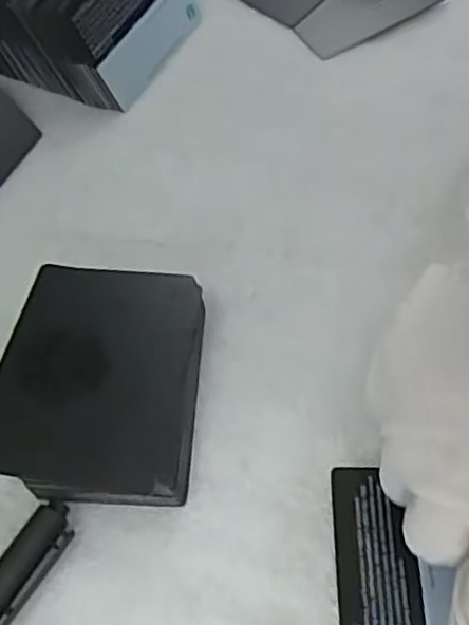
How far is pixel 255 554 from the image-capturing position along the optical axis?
245 millimetres

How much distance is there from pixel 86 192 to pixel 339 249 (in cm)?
11.9

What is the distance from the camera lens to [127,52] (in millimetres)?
361

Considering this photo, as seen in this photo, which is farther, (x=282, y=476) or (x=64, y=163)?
(x=64, y=163)

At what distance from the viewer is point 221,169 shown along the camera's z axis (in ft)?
1.132

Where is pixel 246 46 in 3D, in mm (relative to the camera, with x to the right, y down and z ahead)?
(7, -144, 394)

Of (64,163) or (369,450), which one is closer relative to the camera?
(369,450)

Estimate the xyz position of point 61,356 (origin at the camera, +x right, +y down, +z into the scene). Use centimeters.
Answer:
(-6.3, 1.6, 26.3)

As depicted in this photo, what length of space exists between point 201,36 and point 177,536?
0.888ft

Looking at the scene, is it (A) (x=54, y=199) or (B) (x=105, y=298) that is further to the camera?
(A) (x=54, y=199)

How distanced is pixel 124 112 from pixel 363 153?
0.120 m

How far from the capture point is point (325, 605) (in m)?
0.235

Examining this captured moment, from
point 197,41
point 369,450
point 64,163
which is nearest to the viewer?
point 369,450

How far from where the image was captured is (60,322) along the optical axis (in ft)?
0.887

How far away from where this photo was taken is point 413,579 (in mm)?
238

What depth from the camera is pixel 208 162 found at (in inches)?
13.67

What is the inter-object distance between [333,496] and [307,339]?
0.066 meters

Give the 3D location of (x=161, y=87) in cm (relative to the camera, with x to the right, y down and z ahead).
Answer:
(-3.7, -11.5, 37.3)

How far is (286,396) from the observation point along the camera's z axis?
0.905 feet

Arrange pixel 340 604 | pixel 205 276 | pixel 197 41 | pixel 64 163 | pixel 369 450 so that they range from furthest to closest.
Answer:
pixel 197 41 > pixel 64 163 > pixel 205 276 > pixel 369 450 > pixel 340 604

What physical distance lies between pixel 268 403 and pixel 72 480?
79mm

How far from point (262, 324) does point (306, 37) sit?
0.187 m

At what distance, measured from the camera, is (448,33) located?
0.396 m
